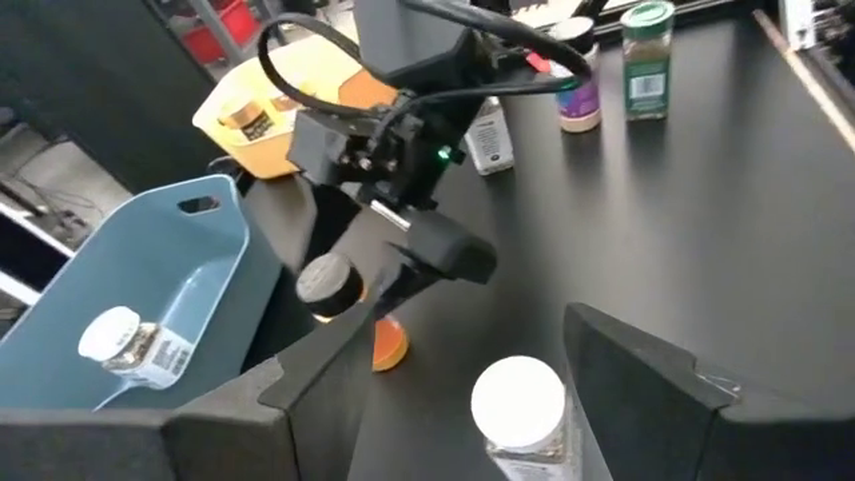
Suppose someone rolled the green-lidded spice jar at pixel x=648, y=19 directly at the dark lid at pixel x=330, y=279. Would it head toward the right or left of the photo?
left
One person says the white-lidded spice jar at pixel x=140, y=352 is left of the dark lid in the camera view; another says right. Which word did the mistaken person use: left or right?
right
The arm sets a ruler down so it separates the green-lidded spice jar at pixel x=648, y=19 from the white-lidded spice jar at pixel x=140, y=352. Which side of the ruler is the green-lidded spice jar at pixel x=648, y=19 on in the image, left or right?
right
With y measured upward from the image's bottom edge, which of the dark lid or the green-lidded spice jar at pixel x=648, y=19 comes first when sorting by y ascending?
the dark lid
